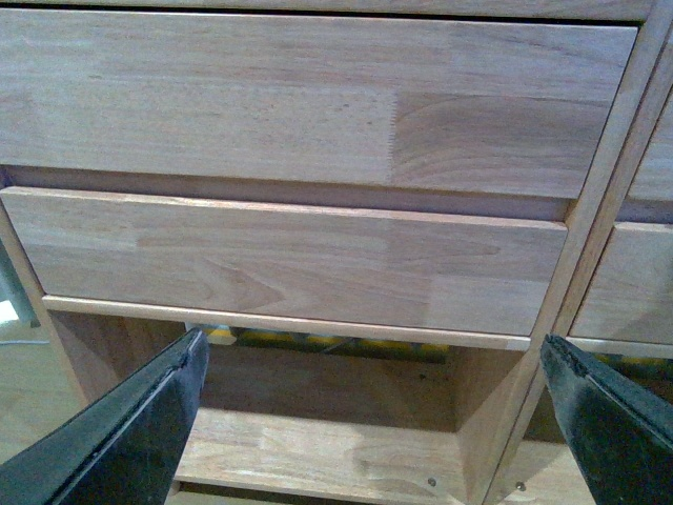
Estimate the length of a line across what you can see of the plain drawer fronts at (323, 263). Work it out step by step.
True size: about 54.9 cm
Edges: (21, 242), (549, 279)
Size in the image = sqrt((549 - 21)^2 + (279 - 242)^2) = 529 px
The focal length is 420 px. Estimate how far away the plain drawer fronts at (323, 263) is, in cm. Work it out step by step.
Distance from the camera = focal length * true size / size in the image = 420 * 54.9 / 529 = 43.6 cm
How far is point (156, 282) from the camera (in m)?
0.457
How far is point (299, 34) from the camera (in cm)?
31.0
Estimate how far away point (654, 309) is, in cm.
41.9
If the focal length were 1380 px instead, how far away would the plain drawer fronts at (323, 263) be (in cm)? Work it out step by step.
Distance from the camera = focal length * true size / size in the image = 1380 * 54.9 / 529 = 143.2 cm
